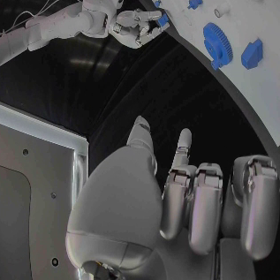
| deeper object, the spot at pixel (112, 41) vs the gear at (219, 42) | The spot at pixel (112, 41). |
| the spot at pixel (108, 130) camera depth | 128.5cm. |
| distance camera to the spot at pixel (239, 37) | 9.1cm. |
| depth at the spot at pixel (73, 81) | 113.1cm. |
